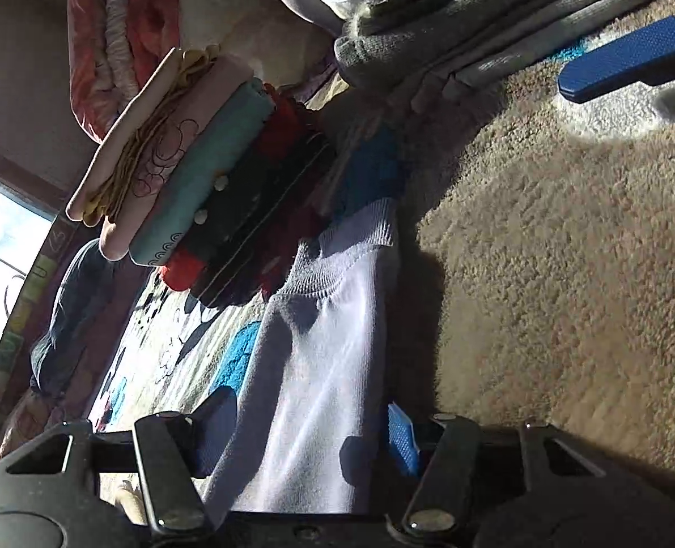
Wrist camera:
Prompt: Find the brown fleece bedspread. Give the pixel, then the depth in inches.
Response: <589, 273>, 4 inches

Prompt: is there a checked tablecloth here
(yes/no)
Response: No.

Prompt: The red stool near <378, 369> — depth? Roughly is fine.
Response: This photo doesn't show any red stool.

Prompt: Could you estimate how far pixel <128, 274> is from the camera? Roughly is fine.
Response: 45 inches from the camera.

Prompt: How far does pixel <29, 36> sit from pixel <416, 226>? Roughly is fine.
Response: They're about 83 inches apart.

